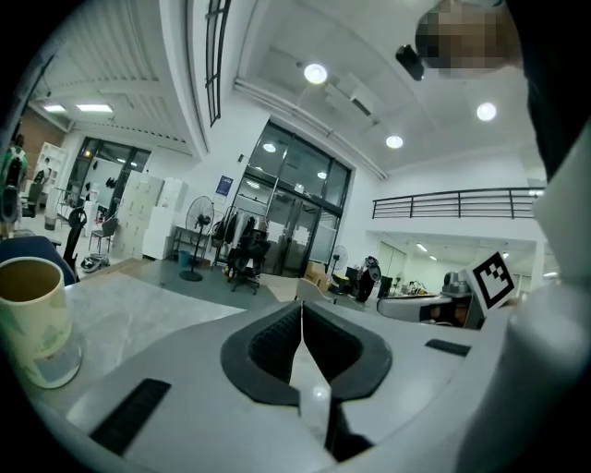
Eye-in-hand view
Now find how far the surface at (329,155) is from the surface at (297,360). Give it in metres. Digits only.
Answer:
5.48
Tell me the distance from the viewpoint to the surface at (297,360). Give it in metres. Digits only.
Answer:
0.37
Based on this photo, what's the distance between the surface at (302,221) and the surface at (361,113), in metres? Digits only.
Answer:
3.81
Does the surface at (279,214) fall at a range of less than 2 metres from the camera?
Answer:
nope
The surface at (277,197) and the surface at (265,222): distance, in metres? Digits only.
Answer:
0.84
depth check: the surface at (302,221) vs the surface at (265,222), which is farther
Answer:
surface at (302,221)
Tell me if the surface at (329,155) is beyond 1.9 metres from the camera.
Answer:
yep
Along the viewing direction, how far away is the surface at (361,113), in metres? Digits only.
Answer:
3.15
